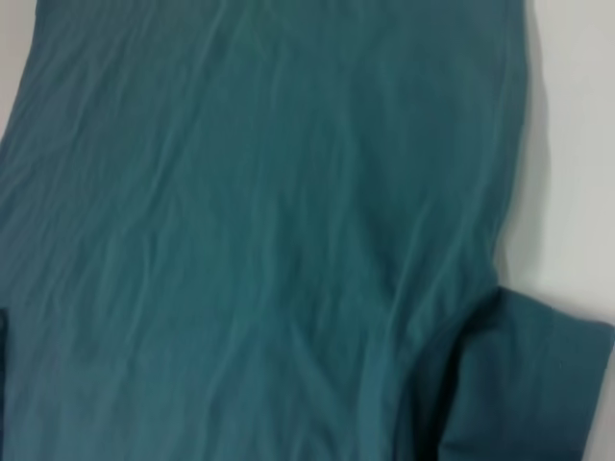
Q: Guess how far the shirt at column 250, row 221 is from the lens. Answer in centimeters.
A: It's roughly 34.4 cm from the lens.
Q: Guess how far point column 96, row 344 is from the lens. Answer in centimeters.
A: It's roughly 37.9 cm from the lens.
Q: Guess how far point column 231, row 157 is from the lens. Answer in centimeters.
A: It's roughly 37.8 cm from the lens.
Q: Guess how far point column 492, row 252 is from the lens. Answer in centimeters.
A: It's roughly 24.9 cm from the lens.
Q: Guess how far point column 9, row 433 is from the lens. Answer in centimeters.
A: It's roughly 39.2 cm from the lens.
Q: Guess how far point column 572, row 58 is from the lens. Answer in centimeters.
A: It's roughly 27.0 cm from the lens.
